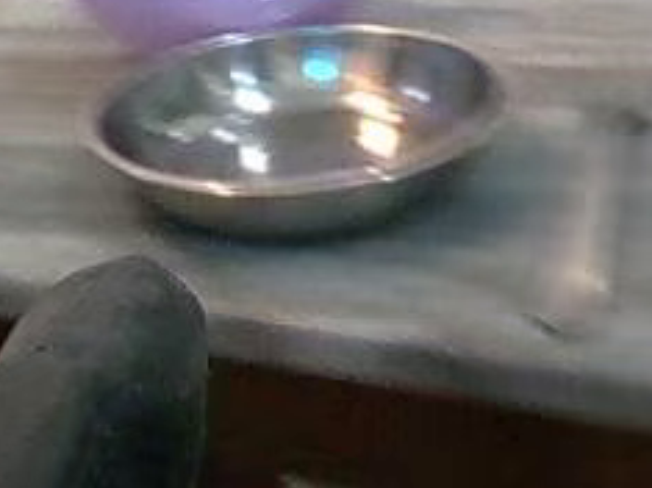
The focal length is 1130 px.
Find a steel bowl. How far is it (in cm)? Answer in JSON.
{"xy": [301, 120], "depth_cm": 39.2}
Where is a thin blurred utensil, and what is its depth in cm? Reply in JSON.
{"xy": [589, 228], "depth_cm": 32.8}
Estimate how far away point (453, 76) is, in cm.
38.2
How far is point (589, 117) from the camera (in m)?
0.393
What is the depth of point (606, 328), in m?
0.285
